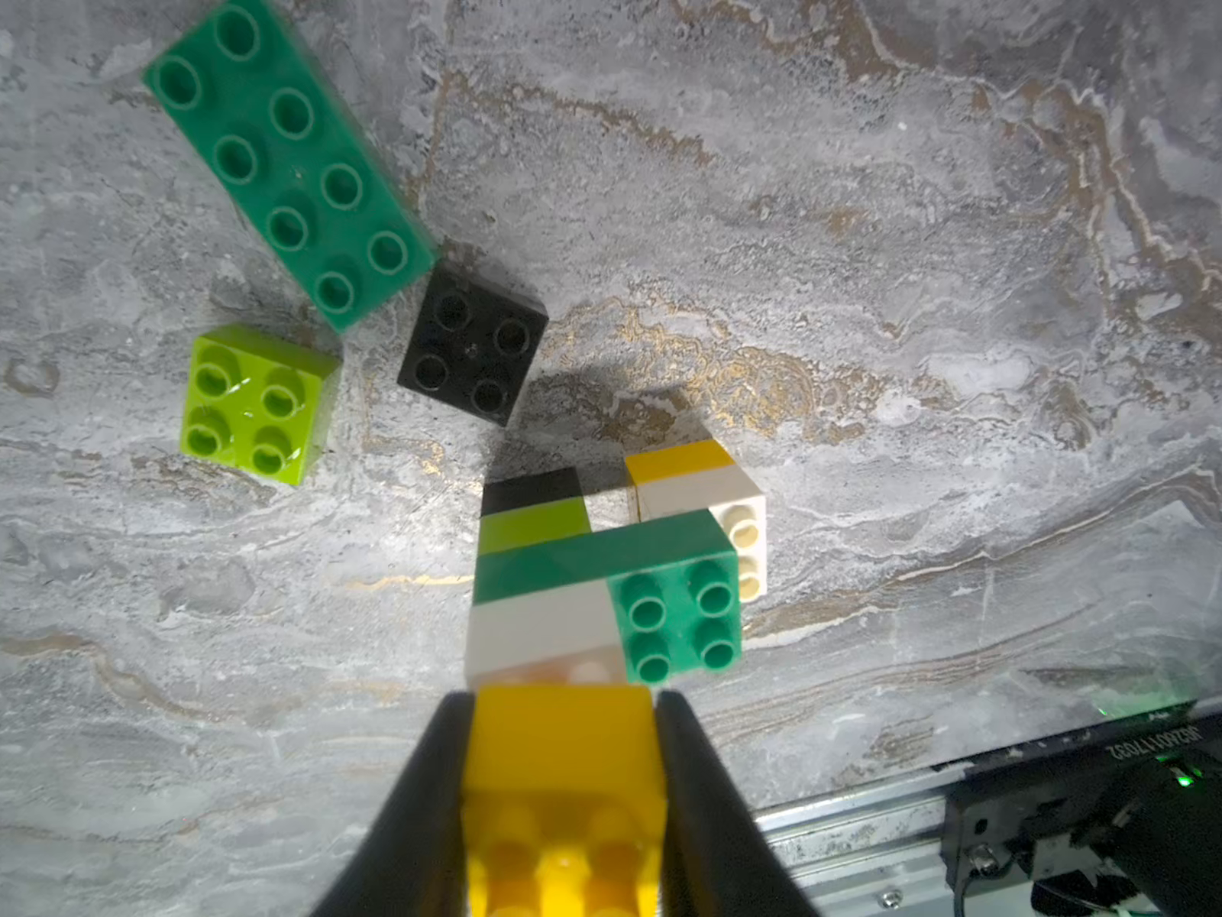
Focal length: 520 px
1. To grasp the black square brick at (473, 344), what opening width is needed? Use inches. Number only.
1.2
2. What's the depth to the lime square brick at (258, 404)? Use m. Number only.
0.135
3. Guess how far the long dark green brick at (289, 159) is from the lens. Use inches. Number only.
4.6
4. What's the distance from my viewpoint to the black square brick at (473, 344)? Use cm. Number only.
13.7
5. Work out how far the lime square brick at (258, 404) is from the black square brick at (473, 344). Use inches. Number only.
2.3
